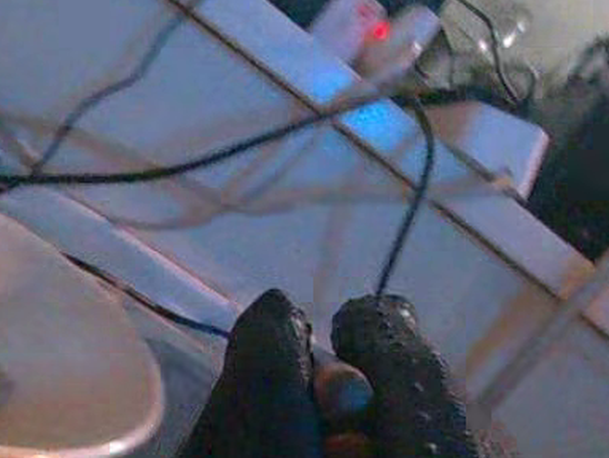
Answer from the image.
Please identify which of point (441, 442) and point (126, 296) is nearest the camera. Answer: point (441, 442)
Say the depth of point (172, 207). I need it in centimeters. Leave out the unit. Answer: 47.1
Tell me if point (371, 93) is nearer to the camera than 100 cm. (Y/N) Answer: Y
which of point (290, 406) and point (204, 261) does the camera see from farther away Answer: point (204, 261)
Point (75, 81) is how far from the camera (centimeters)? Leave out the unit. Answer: 43.7
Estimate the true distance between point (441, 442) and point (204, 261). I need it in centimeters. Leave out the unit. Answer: 43.4
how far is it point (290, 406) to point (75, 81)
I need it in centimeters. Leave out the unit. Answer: 41.9
